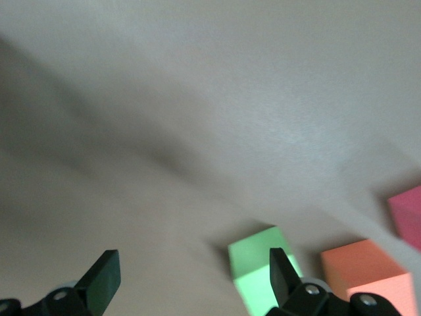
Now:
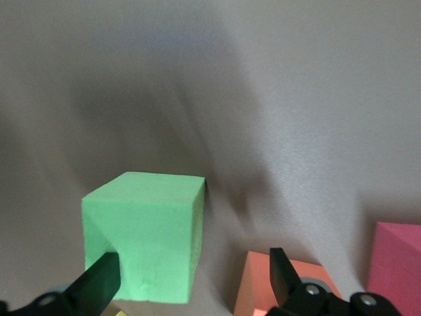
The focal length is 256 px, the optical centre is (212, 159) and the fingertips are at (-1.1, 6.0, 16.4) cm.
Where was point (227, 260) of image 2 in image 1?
[312, 263]
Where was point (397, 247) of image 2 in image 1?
[405, 212]
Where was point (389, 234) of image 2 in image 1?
[397, 205]
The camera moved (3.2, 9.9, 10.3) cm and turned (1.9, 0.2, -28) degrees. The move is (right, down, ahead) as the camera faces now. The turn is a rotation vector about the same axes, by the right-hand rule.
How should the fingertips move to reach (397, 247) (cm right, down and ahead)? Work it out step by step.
In image 1: (405, 212)
Lens distortion: small
Without the rotation = (405, 212) rotated by (-1.9, -0.2, 28) degrees = (356, 306)
Shift in y = 306 - 247 = 59 px
Pixels from centre = 306 - 159 = 147 px
Depth = (focal length × move down - pixels from centre × move ahead) / shift = (256 × 9.9 - 147 × 10.3) / 59 = (2534.4 - 1514.1) / 59 = 1020.3 / 59 = 17.3 cm
Right of the camera ≈ 12.7 cm
Down from the camera ≈ 6.1 cm
From the fingertips = (right, down, depth) - fingertips = (12.7, 6.1, 17.3) - (-1.1, 6.0, 16.4) = (13.8, 0.1, 0.9) cm
Between the fingers? no
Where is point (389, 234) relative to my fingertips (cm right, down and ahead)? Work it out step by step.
In image 1: (397, 205)
Lens distortion: small
Without the rotation = (397, 205) rotated by (-1.9, -0.2, 28) degrees = (352, 296)
Shift in y = 296 - 234 = 62 px
Pixels from centre = 296 - 159 = 137 px
Depth = (focal length × move down - pixels from centre × move ahead) / shift = (256 × 9.9 - 137 × 10.3) / 62 = (2534.4 - 1411.1) / 62 = 1123.3 / 62 = 18.1 cm
Right of the camera ≈ 12.7 cm
Down from the camera ≈ 5.4 cm
From the fingertips = (right, down, depth) - fingertips = (12.7, 5.4, 18.1) - (-1.1, 6.0, 16.4) = (13.8, -0.6, 1.7) cm
Between the fingers? no
